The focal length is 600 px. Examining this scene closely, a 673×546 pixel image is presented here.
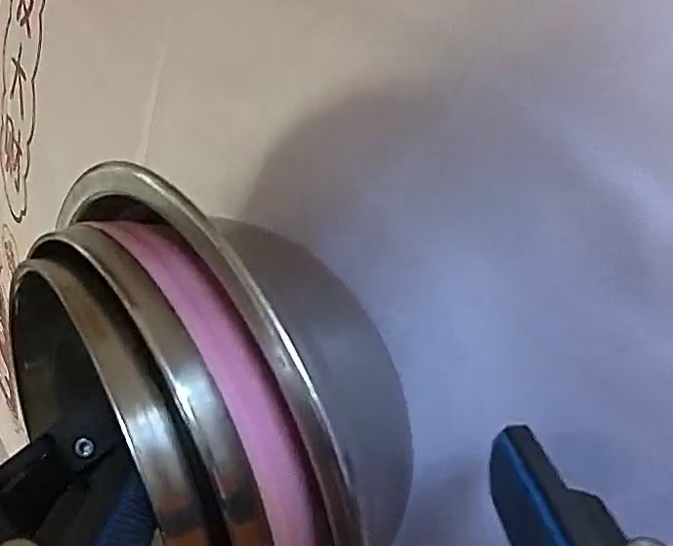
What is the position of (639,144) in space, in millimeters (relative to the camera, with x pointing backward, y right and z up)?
(-85, 48, 21)

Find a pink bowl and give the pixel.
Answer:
(221, 367)

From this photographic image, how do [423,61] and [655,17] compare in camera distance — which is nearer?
[655,17]

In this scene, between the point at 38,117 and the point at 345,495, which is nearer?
the point at 345,495

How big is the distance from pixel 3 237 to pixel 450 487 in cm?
38.3

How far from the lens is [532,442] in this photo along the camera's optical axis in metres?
0.100

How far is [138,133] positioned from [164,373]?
123mm

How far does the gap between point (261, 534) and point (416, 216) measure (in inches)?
2.71

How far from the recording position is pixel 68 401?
166 millimetres

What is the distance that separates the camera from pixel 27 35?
10.70 inches

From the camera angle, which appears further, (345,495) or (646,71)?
(345,495)

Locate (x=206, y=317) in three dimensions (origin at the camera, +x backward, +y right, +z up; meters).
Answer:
(-0.106, -0.023, -0.008)

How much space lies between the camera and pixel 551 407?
0.355 feet

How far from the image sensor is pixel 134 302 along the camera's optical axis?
0.340 ft

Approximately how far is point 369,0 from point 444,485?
10.8 centimetres

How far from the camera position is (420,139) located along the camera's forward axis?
0.113 m

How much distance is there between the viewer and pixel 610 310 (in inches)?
3.76

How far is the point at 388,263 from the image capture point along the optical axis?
12.9 cm
